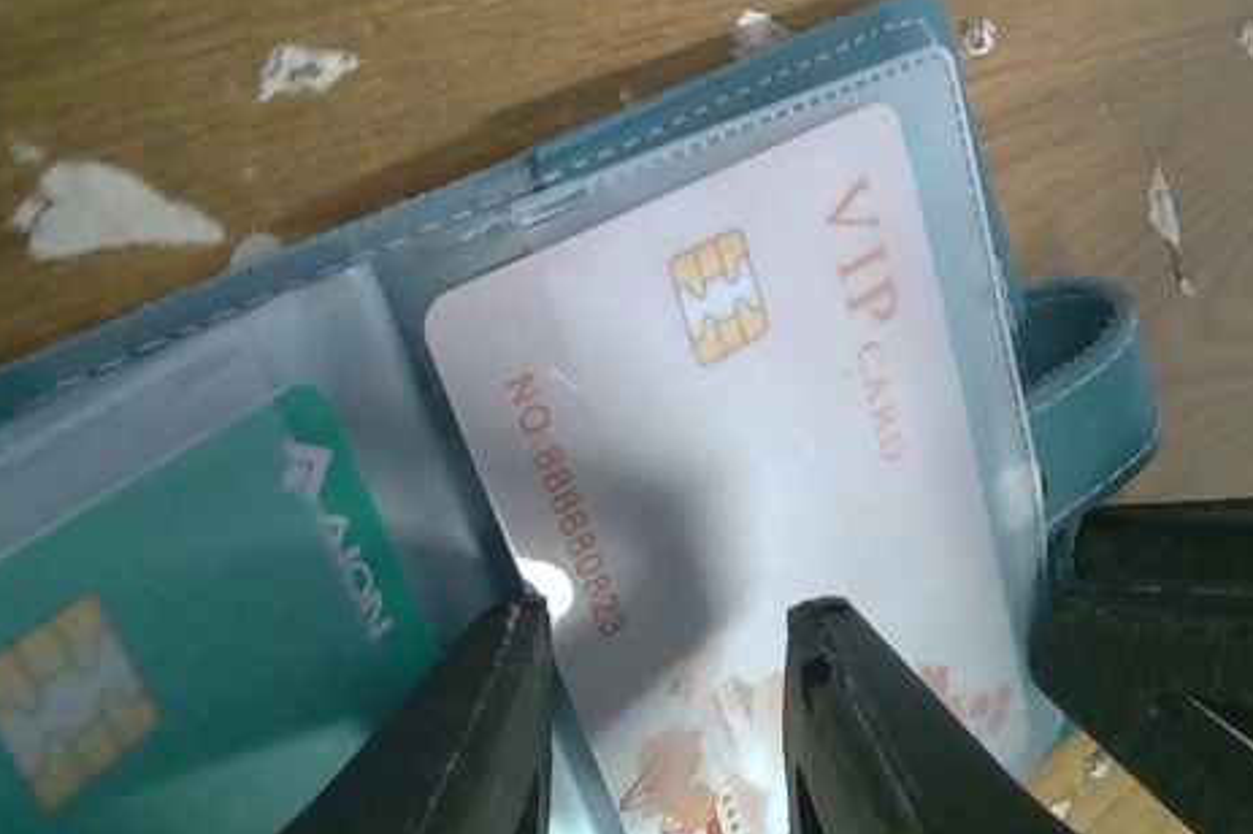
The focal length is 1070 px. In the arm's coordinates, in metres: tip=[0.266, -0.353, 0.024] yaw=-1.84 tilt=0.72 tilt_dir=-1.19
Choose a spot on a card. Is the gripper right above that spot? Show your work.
Card: at (707, 396)
Going straight down, the gripper lands at: (642, 654)
Gap right in the image ≈ 0.006 m
Gap up in the image ≈ 0.023 m
Image right, in the arm's axes = (cos(yaw), sin(yaw)) = (cos(-1.84), sin(-1.84)) = (-0.266, -0.964)
Image up, in the arm's axes = (-sin(yaw), cos(yaw)) = (0.964, -0.266)
Move = gap right * image right + gap up * image up = 0.006 * (-0.266, -0.964) + 0.023 * (0.964, -0.266) = (0.021, -0.012) m
Goal = tip + move = (0.266, -0.353) + (0.021, -0.012) = (0.287, -0.365) m
Distance to move = sqrt(0.021^2 + (-0.012)^2) = 0.024 m
Lined up (within 0.02 m)? 0.024 >= 0.02, so no
